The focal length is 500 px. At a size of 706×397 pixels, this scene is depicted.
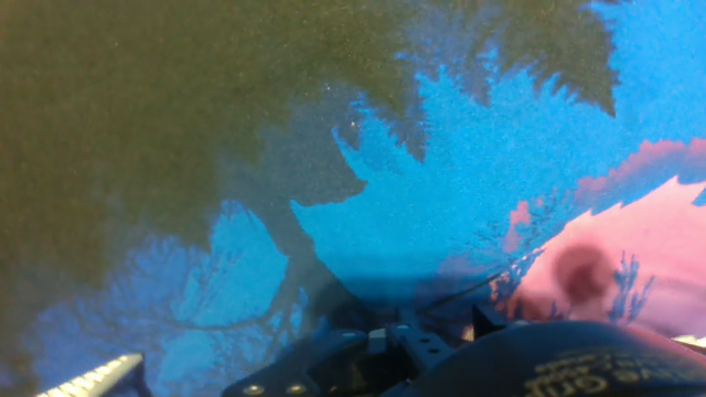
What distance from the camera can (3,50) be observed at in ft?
0.65

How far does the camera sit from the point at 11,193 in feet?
0.66

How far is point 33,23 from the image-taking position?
0.655 ft

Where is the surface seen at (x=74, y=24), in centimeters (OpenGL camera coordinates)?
(-11.5, 7.1, -20.1)

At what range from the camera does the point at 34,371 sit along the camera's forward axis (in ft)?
0.67

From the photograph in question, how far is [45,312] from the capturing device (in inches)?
8.06

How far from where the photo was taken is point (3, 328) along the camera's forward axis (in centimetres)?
20.3

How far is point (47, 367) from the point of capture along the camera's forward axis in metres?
0.21

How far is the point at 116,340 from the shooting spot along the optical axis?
0.21 meters

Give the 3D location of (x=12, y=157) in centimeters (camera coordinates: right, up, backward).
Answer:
(-14.0, 1.8, -20.1)

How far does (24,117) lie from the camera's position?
0.20 m
